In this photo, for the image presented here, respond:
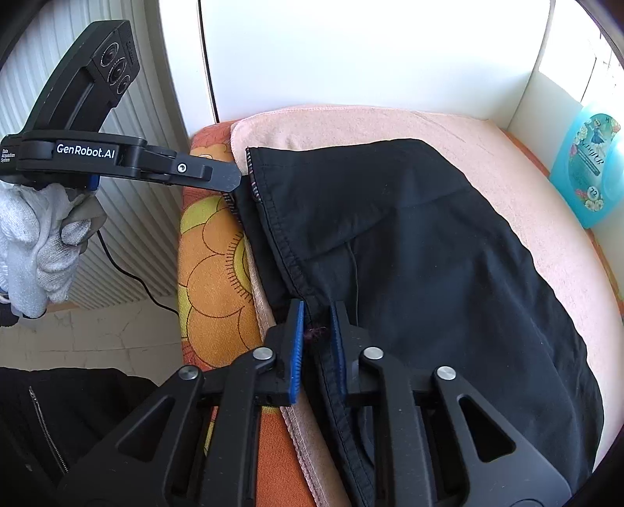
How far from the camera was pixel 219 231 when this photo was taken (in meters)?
0.157

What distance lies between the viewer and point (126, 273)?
0.635 m

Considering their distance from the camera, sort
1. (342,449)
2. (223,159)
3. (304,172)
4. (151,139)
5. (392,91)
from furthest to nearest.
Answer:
1. (151,139)
2. (392,91)
3. (223,159)
4. (304,172)
5. (342,449)

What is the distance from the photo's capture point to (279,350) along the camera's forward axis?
81 millimetres

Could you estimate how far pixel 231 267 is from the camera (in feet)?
0.469

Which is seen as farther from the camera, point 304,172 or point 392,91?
point 392,91

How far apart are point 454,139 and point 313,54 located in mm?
216

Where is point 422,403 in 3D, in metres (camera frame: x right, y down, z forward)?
(0.035, 0.051, 0.059)

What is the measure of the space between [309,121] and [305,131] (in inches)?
1.06

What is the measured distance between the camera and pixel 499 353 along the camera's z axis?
10.3 centimetres

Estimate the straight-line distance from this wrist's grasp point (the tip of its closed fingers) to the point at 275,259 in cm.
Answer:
3.7

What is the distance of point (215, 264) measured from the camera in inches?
5.63

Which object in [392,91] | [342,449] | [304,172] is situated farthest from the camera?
[392,91]

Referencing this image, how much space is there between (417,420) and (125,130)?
1.644 ft

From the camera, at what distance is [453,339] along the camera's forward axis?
0.369ft

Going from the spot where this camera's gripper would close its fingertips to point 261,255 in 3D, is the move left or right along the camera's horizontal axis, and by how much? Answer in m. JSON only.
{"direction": "left", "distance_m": 0.031}

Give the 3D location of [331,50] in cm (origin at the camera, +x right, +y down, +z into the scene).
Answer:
(2.3, -23.9, 22.1)

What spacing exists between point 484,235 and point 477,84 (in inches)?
13.76

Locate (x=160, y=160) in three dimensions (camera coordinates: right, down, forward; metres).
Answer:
(-0.077, -0.044, 0.098)

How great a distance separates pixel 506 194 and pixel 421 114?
0.176 m

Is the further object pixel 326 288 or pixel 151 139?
pixel 151 139

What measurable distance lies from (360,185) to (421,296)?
0.308 feet

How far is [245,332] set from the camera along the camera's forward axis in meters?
0.121

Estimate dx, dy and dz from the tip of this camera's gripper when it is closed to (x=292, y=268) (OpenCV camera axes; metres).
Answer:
(-0.012, -0.024, 0.004)

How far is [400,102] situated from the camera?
30.5 centimetres

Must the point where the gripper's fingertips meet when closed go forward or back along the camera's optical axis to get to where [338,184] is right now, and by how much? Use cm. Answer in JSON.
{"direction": "forward", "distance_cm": 4.6}

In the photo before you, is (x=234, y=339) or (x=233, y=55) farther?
(x=233, y=55)
